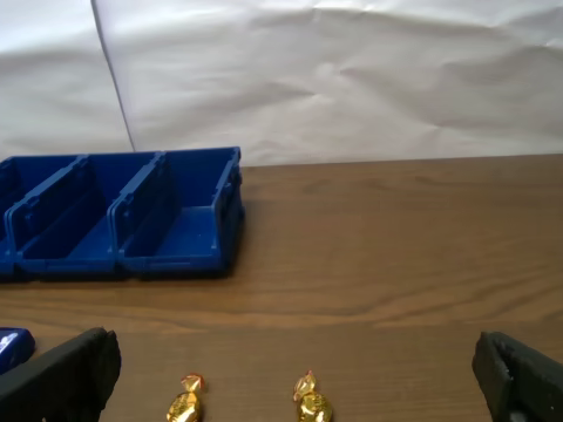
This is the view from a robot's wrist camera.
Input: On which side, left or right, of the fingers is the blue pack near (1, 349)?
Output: left
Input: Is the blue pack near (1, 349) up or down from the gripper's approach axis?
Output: down
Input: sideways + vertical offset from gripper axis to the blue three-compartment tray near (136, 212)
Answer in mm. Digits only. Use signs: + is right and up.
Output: (-166, -103)
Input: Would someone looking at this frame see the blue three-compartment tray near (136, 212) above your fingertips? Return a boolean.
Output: True
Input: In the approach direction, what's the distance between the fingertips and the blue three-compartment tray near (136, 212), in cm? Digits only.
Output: 26
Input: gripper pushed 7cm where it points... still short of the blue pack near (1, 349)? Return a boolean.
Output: True
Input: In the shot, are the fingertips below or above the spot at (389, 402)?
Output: Above
